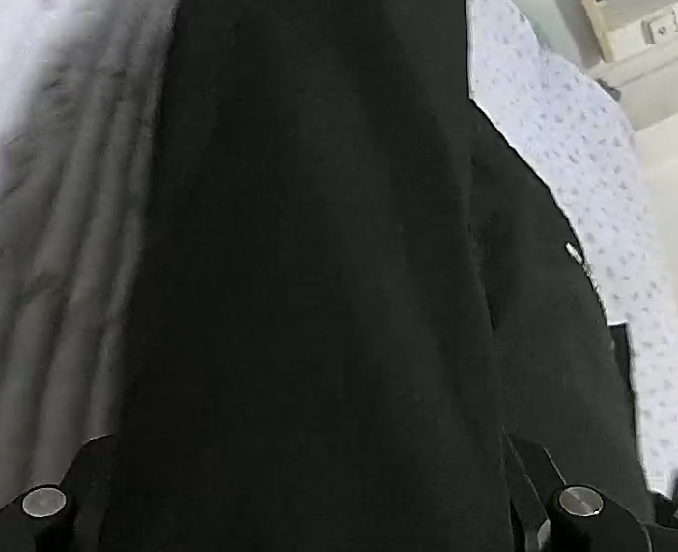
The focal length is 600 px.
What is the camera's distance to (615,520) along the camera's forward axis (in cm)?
7.6

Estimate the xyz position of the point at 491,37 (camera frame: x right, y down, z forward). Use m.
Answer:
(0.211, -0.323, 0.748)

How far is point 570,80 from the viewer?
1013mm

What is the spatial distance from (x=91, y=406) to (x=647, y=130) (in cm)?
133.7

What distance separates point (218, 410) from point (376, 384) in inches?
0.84

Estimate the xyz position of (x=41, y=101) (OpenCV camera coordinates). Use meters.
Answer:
(-0.073, -0.041, 0.128)

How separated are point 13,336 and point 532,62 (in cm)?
100.1

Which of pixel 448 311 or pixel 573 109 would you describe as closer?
pixel 448 311

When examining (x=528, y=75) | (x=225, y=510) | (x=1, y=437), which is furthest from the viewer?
(x=528, y=75)

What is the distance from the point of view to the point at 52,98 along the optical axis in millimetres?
131

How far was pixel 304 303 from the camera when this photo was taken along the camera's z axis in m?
0.083

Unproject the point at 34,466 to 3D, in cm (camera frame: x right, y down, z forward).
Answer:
(-5.9, 3.8, 10.1)

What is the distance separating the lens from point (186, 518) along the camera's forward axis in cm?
7.1

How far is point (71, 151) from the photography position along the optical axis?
5.23 inches

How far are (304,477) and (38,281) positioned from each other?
7.7 centimetres

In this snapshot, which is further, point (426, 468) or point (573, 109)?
point (573, 109)

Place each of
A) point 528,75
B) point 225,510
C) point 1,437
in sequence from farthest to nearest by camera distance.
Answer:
point 528,75
point 1,437
point 225,510

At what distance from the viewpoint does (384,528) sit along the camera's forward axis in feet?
0.232

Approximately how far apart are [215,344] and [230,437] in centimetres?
1.3

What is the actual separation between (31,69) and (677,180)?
142.7 centimetres

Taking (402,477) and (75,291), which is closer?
(402,477)

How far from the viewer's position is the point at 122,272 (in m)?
0.138

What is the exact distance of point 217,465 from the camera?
2.88 inches
